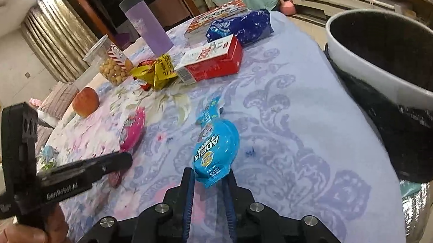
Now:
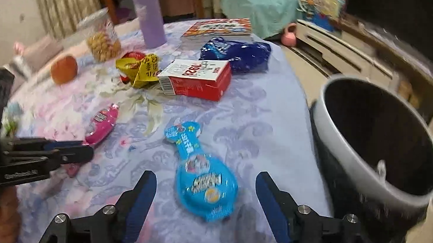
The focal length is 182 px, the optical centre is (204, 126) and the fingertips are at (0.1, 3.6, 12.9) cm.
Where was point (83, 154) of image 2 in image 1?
[121, 160]
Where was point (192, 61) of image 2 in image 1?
[201, 47]
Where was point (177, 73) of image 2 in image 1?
[191, 60]
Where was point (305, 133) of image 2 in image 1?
[326, 71]
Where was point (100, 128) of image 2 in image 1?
[131, 132]
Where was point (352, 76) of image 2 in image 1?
[353, 10]
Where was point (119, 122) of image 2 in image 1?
[151, 123]
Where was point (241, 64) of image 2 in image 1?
[247, 35]
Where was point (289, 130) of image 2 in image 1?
[311, 73]
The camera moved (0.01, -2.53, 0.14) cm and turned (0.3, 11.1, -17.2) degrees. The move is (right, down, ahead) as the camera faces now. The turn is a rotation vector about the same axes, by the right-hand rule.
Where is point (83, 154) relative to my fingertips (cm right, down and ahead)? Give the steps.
Same point in image 1: (121, 160)
Lens distortion: too large to triangulate
Estimated depth ≈ 16.7 cm
Right of the camera ≈ -13.4 cm
Down from the camera ≈ 3.1 cm
From the fingertips = (right, down, depth) - fingertips = (-13.4, 3.1, 16.7) - (0.1, 3.6, 12.9) = (-13.5, -0.5, 3.8) cm
Would the fingertips close on that exact spot? no
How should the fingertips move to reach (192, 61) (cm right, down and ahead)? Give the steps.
Same point in image 1: (201, 47)
Lens distortion: too large to triangulate
Estimated depth ≈ 24.0 cm
Right of the camera ≈ -1.6 cm
Down from the camera ≈ -9.0 cm
From the fingertips = (right, down, depth) - fingertips = (-1.6, -9.0, 24.0) - (0.1, 3.6, 12.9) = (-1.7, -12.6, 11.1) cm
Would the fingertips close on that exact spot? no
